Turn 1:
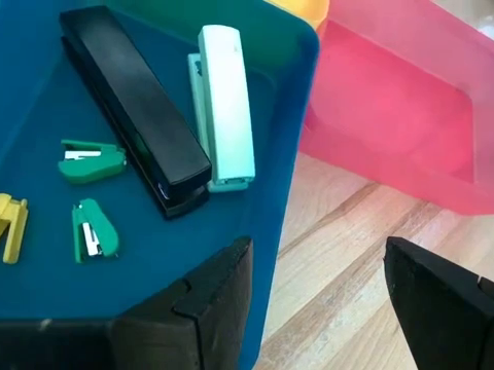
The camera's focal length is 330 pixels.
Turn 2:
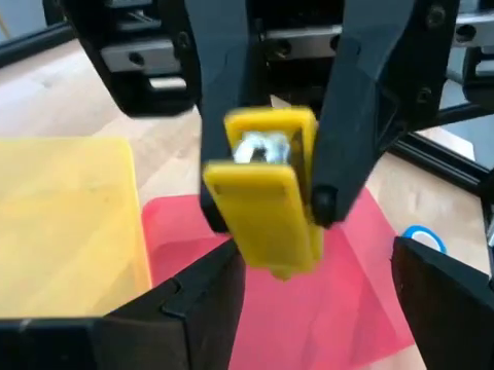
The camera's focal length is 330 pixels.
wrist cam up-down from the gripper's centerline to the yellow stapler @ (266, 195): 0.034 meters up
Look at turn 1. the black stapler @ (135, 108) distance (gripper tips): 0.152 meters
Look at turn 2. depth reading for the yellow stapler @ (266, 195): 0.059 meters
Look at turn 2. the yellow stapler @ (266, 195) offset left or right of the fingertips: 0.013 meters left
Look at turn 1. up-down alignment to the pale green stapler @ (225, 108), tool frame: 0.028 meters up
